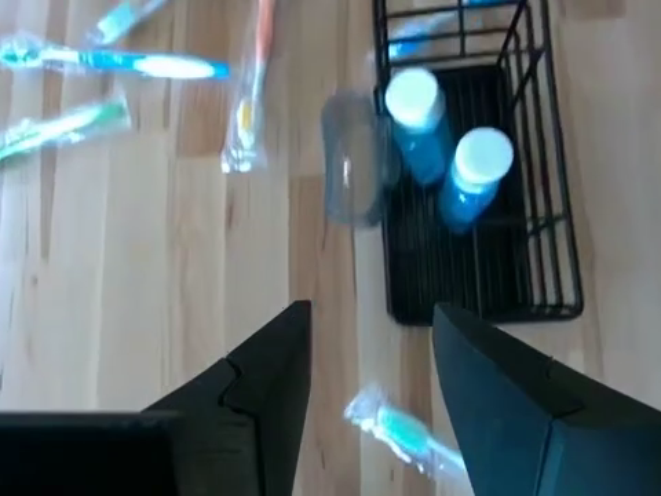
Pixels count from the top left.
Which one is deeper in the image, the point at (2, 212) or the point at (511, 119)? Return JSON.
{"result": "point at (2, 212)"}
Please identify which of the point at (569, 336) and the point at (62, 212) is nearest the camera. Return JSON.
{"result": "point at (569, 336)"}
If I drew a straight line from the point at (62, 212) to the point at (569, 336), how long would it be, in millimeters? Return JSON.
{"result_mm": 352}
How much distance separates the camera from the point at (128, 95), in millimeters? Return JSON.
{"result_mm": 331}
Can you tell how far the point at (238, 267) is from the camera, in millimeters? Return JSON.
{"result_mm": 299}
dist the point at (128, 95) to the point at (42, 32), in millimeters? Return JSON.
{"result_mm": 100}
